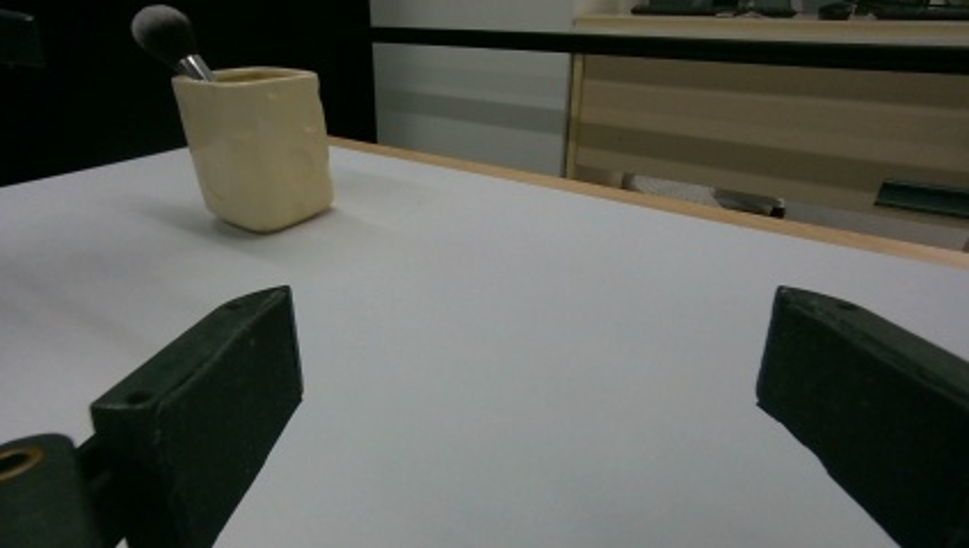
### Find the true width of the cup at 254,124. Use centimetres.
9.8

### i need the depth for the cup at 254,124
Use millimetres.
338

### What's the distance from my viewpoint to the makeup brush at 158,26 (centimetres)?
33.1

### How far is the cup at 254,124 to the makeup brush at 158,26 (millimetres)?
89

